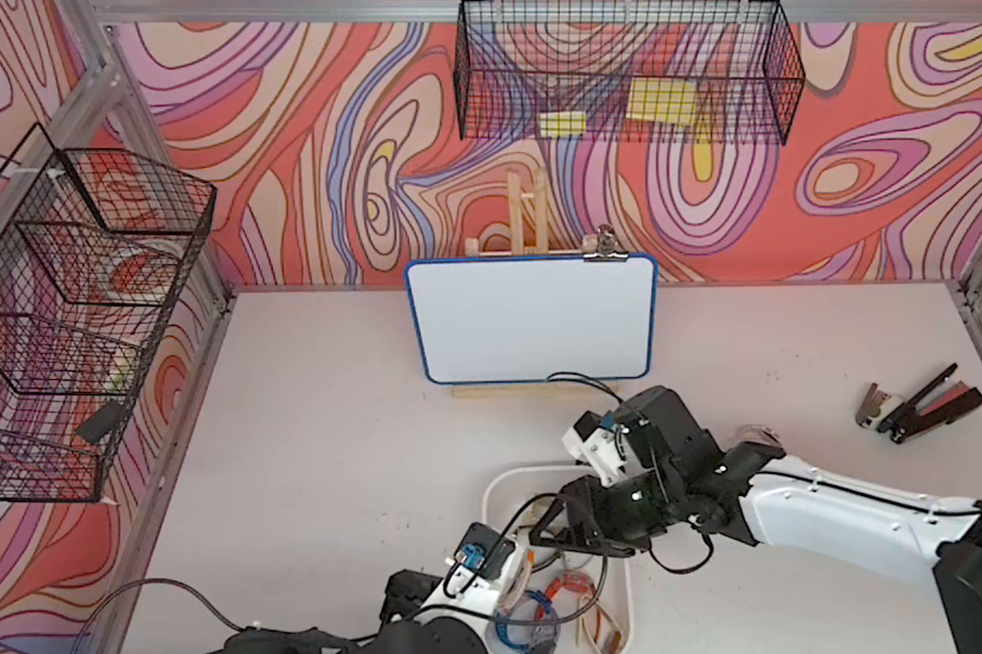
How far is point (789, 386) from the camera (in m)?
1.115
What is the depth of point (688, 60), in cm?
98.6
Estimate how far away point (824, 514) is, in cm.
58.6
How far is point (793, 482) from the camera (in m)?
0.622
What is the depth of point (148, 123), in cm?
102.1
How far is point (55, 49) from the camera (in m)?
0.883
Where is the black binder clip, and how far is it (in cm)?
(605, 250), 91.7 cm
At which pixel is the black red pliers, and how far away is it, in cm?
(901, 417), 103.4 cm
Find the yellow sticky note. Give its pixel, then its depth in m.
(672, 100), 0.913 m
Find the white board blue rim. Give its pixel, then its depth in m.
(475, 319), 0.988 m
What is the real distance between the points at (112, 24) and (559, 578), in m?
0.819
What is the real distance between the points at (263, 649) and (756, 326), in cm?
88.2
